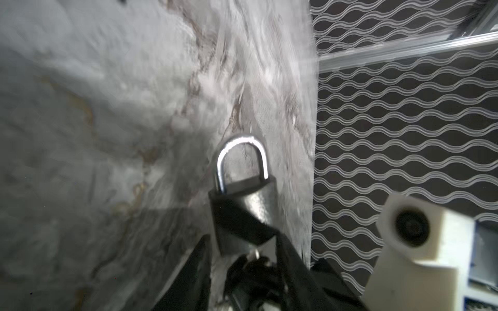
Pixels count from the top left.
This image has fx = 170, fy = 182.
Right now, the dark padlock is 3 cm from the gripper tips.
